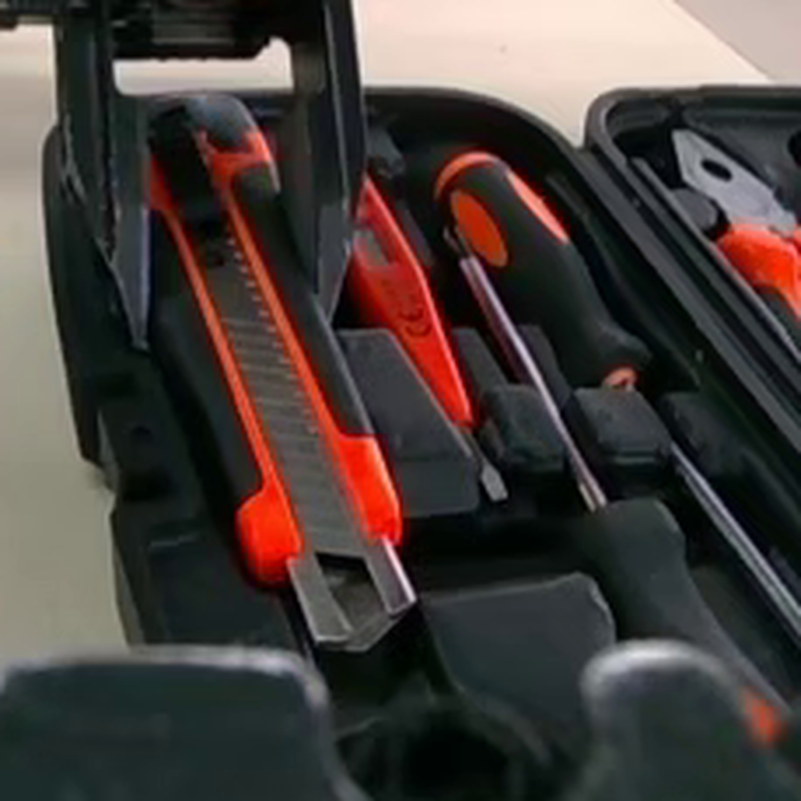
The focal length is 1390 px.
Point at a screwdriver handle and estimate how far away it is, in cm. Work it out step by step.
Pixel: (501, 215)
Endpoints: (505, 297), (575, 249)
Span in the image = √((575 - 505)² + (297 - 249)²) = 85 px
Real span ≈ 1.9 cm
Depth = focal length × real span / span in the image = 1390 × 1.9 / 85 = 31.1 cm
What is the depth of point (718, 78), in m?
0.477
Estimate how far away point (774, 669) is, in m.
0.238
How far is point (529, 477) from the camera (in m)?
0.261
